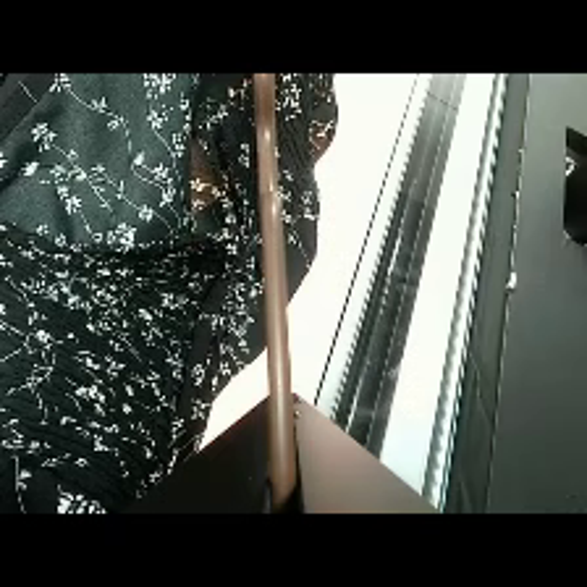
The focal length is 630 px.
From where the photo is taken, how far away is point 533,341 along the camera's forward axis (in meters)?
0.379

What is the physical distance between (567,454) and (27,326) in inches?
11.13

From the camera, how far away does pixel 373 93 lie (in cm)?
48.3

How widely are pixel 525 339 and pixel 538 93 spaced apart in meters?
0.289

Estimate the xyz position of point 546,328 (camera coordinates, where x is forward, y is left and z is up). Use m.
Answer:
(0.389, -0.168, -0.016)

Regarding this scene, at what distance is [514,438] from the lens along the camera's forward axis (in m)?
0.334

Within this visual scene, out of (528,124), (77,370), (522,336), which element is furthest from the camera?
(528,124)

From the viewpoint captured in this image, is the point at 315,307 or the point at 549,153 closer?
the point at 315,307

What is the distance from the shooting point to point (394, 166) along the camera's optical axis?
1.465 feet

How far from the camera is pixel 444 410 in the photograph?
35.1 centimetres

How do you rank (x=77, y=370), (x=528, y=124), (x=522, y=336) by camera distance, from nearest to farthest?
1. (x=77, y=370)
2. (x=522, y=336)
3. (x=528, y=124)

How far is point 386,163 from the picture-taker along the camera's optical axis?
44.5 cm

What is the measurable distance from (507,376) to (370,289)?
0.301 ft

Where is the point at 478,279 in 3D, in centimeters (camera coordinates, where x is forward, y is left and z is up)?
(41.7, -13.5, 1.6)

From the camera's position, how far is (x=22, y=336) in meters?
0.269

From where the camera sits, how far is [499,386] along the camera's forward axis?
35.3cm

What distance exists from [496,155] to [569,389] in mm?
214

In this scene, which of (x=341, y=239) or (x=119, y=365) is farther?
(x=341, y=239)

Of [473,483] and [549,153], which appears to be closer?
[473,483]

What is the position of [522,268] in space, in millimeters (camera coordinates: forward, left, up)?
(415, -164, 23)

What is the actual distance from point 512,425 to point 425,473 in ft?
0.185

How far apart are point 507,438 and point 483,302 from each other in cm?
10.0

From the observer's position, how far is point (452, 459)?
13.11 inches
